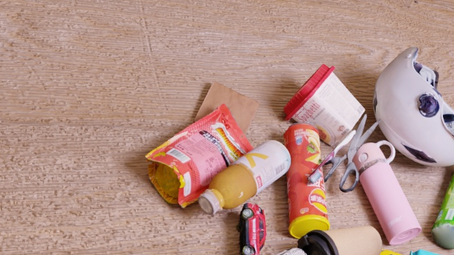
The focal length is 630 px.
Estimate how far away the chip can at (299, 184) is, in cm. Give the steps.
Opposite edges: (302, 123), (308, 232)
Real span parallel to the image plane ≈ 19.7 cm
Span in the image = √((308 - 302)² + (232 - 123)²) = 109 px
Depth = focal length × real span / span in the image = 630 × 19.7 / 109 = 113.9 cm
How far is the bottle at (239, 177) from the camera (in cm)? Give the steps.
Opposite edges: (201, 209), (287, 148)
Real span parallel to the image plane ≈ 17.8 cm
Span in the image = √((287 - 201)² + (209 - 148)²) = 105 px
Depth = focal length × real span / span in the image = 630 × 17.8 / 105 = 106.8 cm
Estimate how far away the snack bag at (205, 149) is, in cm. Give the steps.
Opposite edges: (155, 188), (241, 130)
Real span parallel to the image plane ≈ 18.1 cm
Span in the image = √((241 - 155)² + (188 - 130)²) = 104 px
Depth = focal length × real span / span in the image = 630 × 18.1 / 104 = 109.6 cm
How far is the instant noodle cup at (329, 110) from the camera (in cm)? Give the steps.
Opposite edges: (334, 67), (286, 119)
Real span parallel to the image plane ≈ 14.0 cm
Span in the image = √((334 - 286)² + (119 - 67)²) = 71 px
Depth = focal length × real span / span in the image = 630 × 14.0 / 71 = 124.2 cm
